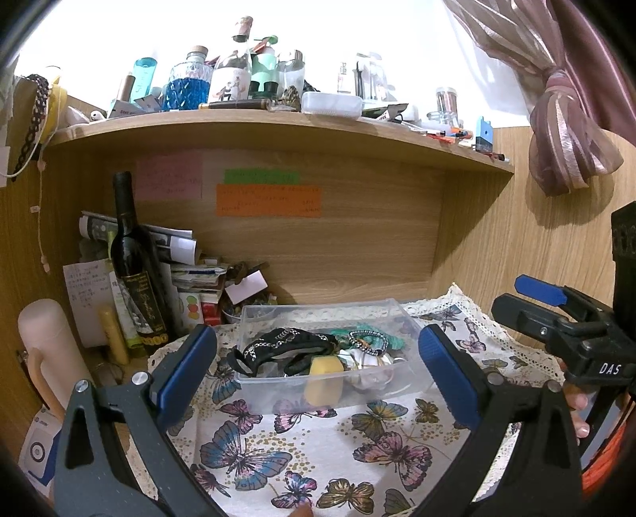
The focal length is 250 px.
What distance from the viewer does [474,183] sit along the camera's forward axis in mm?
431

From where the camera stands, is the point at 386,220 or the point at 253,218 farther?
the point at 386,220

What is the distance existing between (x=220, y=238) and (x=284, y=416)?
33.1 cm

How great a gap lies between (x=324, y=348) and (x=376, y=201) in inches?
13.45

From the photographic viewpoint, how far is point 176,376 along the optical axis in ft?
0.220

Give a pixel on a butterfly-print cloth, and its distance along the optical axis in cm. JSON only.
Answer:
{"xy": [254, 457], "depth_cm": 18.4}

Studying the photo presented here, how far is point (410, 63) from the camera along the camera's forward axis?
1.424 ft

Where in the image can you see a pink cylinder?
(50, 350)

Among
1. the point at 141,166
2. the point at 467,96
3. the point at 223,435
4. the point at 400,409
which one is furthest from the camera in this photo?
the point at 467,96

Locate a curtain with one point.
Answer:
(565, 131)

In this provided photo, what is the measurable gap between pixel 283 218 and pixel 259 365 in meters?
0.295

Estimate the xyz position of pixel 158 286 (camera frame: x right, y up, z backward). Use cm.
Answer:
(-21.6, -3.9, -27.9)

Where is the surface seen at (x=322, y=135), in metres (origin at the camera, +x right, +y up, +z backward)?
(0.007, 0.151, -0.275)

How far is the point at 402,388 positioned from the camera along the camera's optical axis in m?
0.276

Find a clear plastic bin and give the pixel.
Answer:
(274, 388)

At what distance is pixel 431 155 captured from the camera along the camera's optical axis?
12.90 inches

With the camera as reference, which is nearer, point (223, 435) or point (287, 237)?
point (223, 435)

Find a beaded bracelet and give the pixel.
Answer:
[368,338]

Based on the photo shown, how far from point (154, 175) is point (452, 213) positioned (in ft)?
2.101

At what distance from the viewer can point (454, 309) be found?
1.582 ft

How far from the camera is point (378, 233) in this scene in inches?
20.63

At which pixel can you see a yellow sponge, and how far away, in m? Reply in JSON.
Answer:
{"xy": [324, 378], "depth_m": 0.235}

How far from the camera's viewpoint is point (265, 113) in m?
0.212
